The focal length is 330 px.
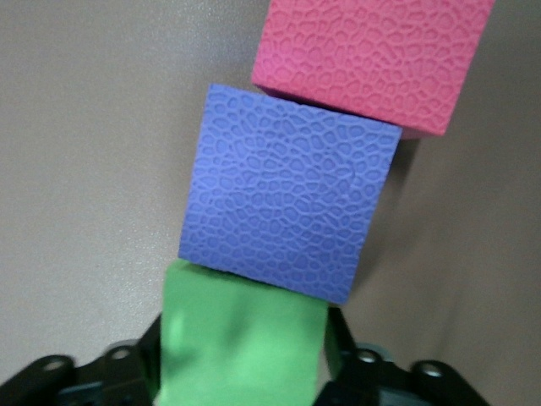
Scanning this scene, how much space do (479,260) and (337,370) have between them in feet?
0.355

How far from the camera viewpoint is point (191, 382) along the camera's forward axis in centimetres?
12.6

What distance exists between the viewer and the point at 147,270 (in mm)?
176

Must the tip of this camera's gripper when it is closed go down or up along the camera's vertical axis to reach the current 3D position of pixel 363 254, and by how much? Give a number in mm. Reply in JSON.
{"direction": "up", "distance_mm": 37}

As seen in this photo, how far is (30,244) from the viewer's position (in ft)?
0.567

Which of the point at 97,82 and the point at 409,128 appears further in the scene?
the point at 97,82

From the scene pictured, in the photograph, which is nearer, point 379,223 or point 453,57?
point 453,57

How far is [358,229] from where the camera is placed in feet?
0.333

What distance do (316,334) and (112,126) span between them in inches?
5.27

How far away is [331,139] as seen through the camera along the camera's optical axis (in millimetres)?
97

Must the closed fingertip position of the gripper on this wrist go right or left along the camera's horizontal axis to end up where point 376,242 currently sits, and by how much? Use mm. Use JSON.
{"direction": "right", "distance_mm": 65}

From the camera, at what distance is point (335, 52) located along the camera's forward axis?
9.3 cm

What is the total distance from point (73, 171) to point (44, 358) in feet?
0.309

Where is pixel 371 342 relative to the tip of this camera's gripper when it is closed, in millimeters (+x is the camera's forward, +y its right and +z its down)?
(19, 66, 14)

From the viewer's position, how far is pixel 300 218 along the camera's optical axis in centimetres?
10.3

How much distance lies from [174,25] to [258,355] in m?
0.147

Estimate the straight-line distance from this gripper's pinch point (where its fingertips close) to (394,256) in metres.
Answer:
0.083

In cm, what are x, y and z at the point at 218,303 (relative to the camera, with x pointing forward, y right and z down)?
(11.9, -2.0, 3.5)

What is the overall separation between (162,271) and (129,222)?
0.031 meters

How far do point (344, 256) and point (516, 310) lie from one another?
144 millimetres

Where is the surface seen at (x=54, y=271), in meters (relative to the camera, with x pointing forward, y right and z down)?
(0.176, -0.119, 0.035)

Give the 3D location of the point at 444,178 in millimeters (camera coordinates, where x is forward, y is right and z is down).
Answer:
(164, 86, -14)

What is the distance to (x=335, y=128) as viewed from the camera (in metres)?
0.096

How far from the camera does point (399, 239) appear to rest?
0.172 m

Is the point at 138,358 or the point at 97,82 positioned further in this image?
the point at 97,82
